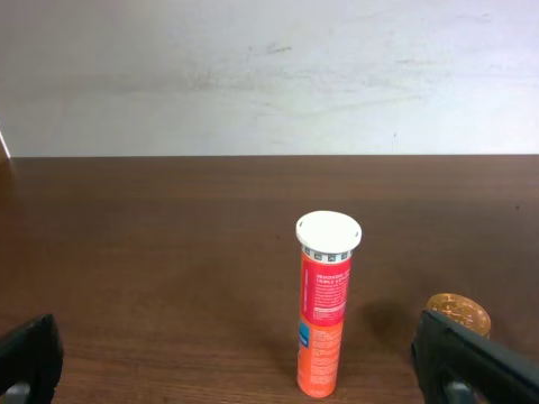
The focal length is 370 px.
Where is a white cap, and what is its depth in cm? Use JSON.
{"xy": [327, 230], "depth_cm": 18.8}
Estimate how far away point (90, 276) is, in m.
0.387
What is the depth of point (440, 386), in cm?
8.3
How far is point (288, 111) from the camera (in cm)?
58.8
